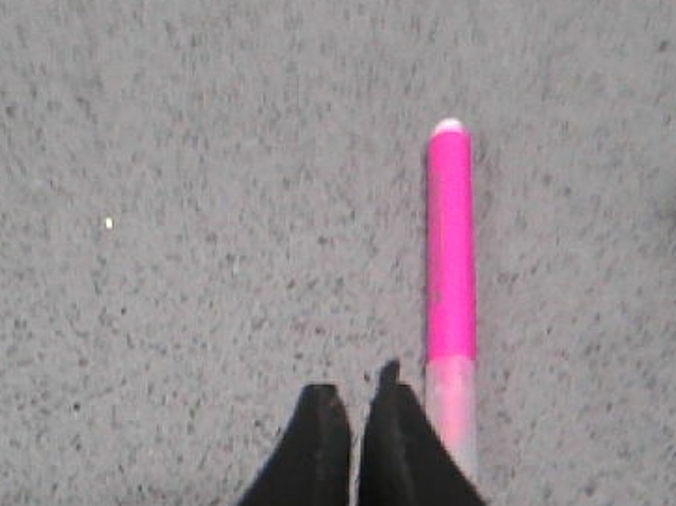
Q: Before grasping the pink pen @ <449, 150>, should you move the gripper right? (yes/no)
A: Yes.
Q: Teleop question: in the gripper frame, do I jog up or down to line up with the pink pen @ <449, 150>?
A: Down.
